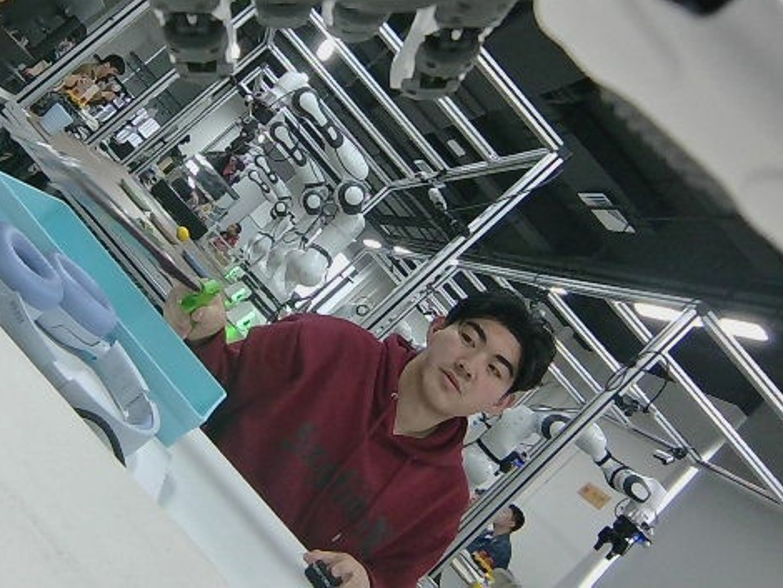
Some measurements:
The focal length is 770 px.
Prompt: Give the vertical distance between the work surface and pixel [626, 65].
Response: ~20.9 centimeters

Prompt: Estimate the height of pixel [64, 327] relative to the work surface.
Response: ~0.0 centimeters

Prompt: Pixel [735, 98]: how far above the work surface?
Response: ~21.3 centimeters

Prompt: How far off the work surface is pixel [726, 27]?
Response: ~21.4 centimeters

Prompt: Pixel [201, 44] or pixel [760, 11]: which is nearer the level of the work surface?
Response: Pixel [201, 44]

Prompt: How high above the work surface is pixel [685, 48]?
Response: ~21.2 centimeters

